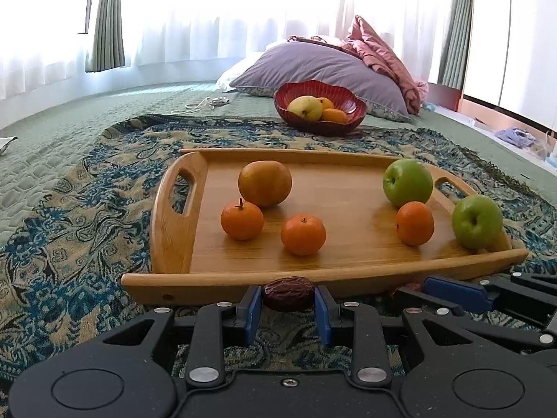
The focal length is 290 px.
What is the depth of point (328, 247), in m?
0.244
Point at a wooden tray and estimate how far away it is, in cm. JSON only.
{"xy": [198, 265], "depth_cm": 20.8}
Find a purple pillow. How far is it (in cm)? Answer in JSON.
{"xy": [294, 60], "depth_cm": 96.6}
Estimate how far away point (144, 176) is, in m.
0.339
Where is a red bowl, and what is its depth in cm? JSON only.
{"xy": [341, 97], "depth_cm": 67.0}
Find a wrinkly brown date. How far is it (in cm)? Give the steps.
Pixel: (292, 293)
Endpoints: (288, 277), (288, 311)
Size in pixels = 311 - 277 = 34 px
Physical size ≈ 1.8 cm
Distance from the camera = focal length · physical size / size in pixels = 290 · 1.8 / 34 = 15.4 cm
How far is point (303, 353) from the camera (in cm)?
16.0
